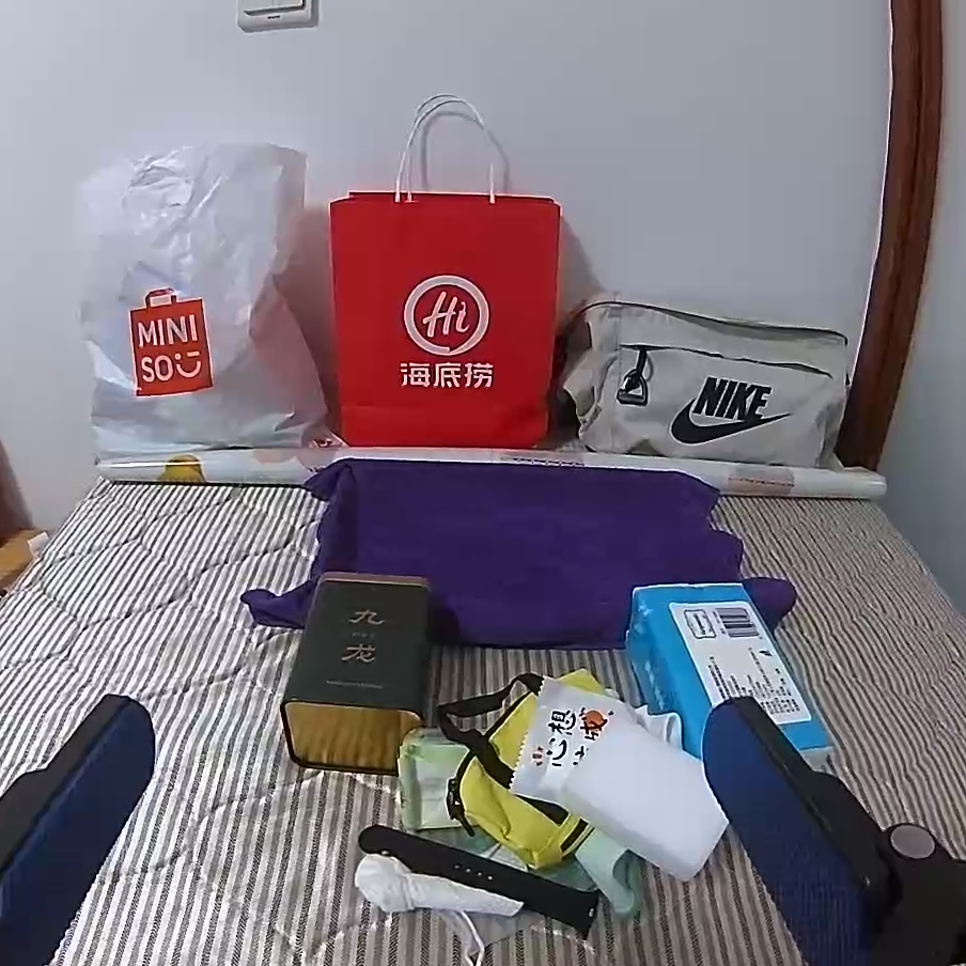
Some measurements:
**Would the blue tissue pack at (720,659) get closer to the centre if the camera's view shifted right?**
yes

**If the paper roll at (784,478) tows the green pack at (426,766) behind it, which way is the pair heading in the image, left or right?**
right

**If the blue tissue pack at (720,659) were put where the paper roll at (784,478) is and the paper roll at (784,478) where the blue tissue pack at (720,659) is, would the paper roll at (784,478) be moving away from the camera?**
no

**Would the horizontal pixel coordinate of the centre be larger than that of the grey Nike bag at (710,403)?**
no

